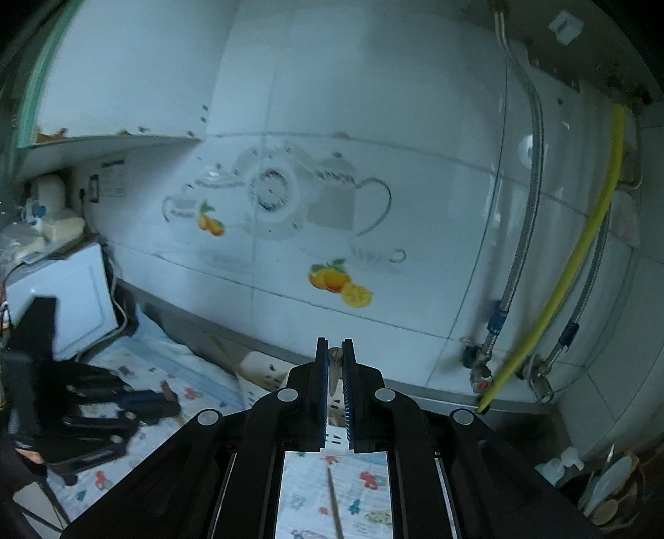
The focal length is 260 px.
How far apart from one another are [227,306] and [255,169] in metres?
0.256

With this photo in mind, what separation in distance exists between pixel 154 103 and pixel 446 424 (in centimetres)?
43.2

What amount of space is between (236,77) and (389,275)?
0.407m

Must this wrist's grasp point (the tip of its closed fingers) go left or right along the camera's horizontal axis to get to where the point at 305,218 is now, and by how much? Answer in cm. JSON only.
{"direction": "left", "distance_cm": 3.8}

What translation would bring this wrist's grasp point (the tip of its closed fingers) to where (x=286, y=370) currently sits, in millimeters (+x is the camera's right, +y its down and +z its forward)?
(-71, 103, 253)

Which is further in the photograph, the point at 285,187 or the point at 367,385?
the point at 285,187

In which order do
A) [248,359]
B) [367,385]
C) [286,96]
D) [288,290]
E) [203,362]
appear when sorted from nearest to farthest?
[367,385], [286,96], [248,359], [288,290], [203,362]

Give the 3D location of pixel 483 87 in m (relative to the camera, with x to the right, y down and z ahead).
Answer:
(0.203, -0.259, 0.218)

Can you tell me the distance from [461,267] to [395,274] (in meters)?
0.094

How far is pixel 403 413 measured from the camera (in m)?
0.068

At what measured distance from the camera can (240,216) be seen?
1.254 ft

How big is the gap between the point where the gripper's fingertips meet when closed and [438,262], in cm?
25.2

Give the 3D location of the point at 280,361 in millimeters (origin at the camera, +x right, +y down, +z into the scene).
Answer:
(-81, 126, 387)

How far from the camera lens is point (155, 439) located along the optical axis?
305mm

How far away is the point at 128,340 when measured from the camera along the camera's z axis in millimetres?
499

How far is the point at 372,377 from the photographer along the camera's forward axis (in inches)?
3.63

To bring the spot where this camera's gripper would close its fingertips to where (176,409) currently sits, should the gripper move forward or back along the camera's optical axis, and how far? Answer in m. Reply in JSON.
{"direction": "forward", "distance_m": 0.043}

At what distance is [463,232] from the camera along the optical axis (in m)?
0.302

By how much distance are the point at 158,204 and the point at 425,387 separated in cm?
62.7

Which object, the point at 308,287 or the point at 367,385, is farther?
the point at 308,287

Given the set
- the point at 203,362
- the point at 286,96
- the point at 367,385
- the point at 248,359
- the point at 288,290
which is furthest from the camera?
the point at 203,362

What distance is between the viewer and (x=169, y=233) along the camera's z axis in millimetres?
439

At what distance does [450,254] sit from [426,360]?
0.178 m

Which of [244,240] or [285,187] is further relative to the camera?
[244,240]

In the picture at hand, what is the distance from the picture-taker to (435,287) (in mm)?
339

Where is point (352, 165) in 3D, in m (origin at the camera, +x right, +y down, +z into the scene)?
(0.029, -0.154, 0.312)

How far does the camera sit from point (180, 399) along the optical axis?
0.404 meters
